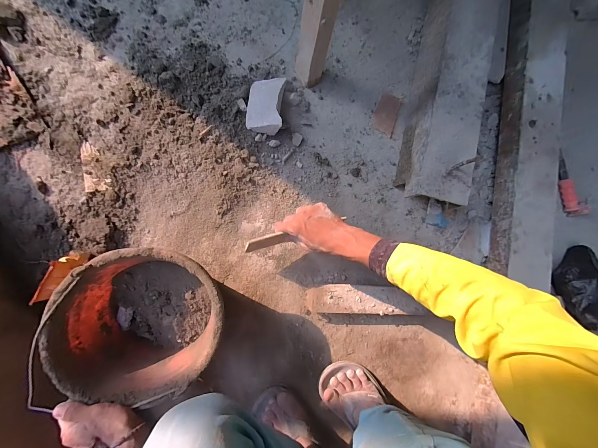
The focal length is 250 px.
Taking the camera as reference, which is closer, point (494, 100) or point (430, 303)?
point (430, 303)

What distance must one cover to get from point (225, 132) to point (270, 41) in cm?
26.4

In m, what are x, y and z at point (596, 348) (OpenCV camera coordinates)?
(0.259, 0.108, 0.222)

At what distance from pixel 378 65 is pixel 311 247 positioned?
534 mm

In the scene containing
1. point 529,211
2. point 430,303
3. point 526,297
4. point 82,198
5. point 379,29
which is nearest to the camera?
point 526,297

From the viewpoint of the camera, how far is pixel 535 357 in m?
0.223

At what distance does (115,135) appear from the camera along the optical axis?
1.805 ft

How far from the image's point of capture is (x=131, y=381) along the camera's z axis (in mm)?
417

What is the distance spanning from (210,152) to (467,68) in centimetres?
60.1

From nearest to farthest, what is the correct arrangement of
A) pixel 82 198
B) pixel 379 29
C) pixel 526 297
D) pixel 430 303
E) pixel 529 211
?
pixel 526 297, pixel 430 303, pixel 82 198, pixel 529 211, pixel 379 29

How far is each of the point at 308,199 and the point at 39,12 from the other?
70.8 centimetres

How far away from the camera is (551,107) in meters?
0.620

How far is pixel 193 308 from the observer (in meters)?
0.464

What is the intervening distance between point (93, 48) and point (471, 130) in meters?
0.851

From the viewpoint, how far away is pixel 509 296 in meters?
0.271

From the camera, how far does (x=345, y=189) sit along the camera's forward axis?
62.5 centimetres

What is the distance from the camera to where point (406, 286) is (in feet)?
1.151

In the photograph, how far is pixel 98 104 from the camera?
0.550 metres

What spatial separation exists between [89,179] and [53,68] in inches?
10.11

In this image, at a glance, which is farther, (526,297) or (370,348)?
(370,348)

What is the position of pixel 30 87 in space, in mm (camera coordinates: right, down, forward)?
(-556, -284, 528)

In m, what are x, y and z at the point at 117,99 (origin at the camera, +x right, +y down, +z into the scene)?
(-0.396, -0.273, 0.556)

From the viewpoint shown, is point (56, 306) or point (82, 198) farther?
point (82, 198)
